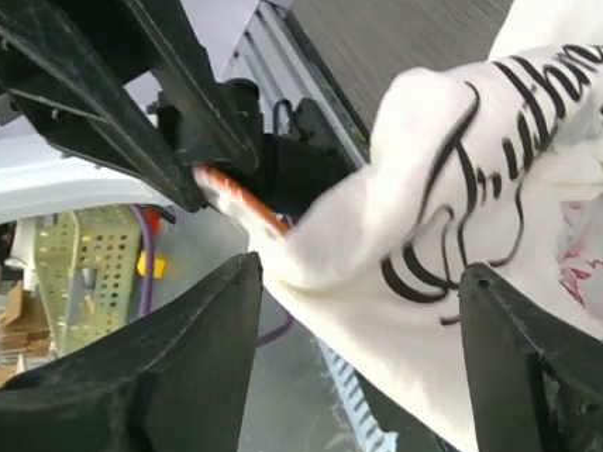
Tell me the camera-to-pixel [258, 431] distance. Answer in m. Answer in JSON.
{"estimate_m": 0.547}
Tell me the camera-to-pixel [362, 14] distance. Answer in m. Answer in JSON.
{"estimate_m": 0.535}
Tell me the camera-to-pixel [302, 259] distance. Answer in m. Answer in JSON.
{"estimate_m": 0.184}
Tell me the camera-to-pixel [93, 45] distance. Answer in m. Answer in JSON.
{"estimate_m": 0.200}
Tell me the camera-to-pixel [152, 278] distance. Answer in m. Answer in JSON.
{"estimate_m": 0.825}
